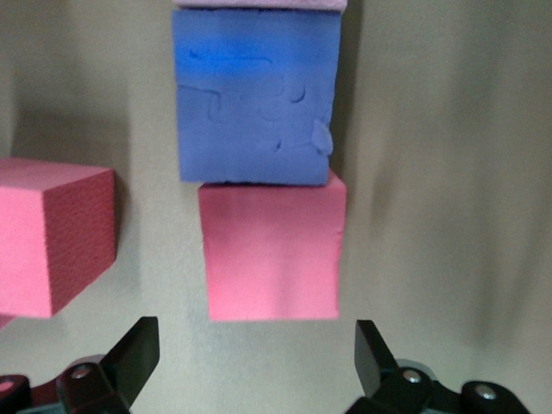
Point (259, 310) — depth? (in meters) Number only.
0.147
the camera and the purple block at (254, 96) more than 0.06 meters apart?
Yes.
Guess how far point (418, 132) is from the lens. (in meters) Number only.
0.181
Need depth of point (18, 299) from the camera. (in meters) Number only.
0.143
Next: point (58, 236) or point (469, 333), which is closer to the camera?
point (58, 236)
